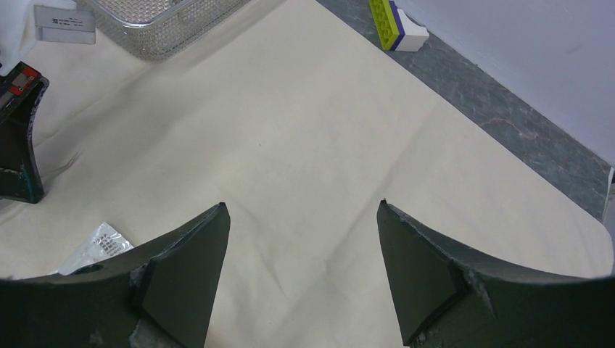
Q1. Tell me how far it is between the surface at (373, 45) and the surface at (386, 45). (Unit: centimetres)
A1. 1.9 centimetres

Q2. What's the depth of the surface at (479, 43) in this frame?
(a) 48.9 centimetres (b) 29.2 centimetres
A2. (a)

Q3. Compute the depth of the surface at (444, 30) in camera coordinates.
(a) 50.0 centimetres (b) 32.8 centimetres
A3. (a)

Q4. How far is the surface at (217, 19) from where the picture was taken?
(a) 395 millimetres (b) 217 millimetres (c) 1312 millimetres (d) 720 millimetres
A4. (a)

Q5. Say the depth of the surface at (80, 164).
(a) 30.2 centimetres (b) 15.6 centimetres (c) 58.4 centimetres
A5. (a)

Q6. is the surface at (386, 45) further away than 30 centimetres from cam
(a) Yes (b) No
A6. (a)

